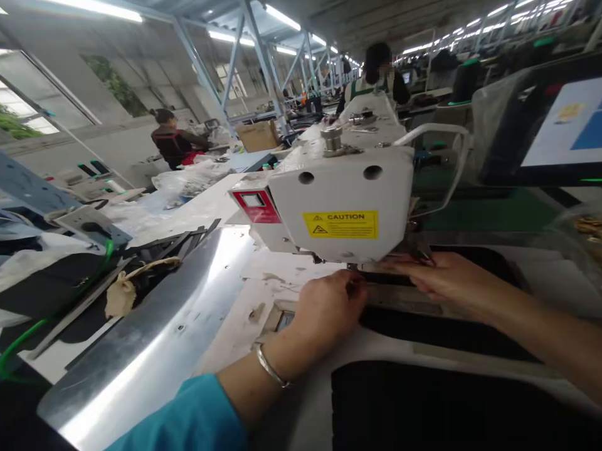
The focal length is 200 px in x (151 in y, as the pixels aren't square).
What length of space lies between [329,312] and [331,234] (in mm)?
115

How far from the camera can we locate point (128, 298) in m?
0.368

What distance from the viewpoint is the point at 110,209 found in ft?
3.189

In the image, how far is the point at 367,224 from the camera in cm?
17.2

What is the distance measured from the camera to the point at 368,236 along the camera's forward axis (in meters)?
0.183

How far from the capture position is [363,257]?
21.9 cm

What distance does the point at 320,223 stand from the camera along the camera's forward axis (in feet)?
0.610

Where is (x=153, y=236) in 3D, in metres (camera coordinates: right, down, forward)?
(-0.486, 0.047, 0.633)

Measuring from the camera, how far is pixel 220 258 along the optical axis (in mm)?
1872

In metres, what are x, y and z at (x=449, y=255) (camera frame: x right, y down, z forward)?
(0.172, 0.046, 0.241)

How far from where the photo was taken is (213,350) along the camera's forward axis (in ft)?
0.883

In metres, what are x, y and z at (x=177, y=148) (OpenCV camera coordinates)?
(-1.440, -1.195, 2.283)

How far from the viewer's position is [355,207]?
0.536ft

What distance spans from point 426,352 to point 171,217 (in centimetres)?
83.3
